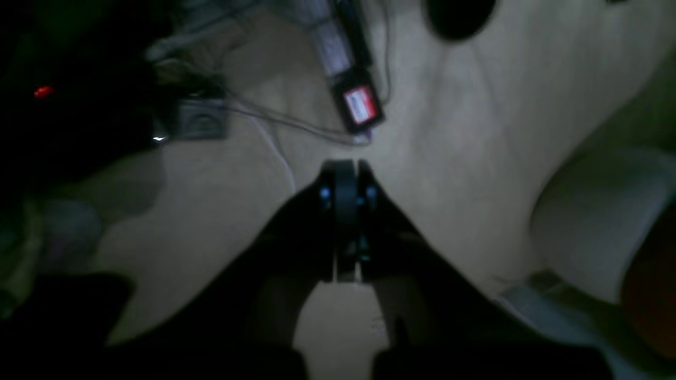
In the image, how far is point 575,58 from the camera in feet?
1.828

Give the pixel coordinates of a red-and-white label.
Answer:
(360,105)

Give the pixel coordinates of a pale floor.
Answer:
(475,131)
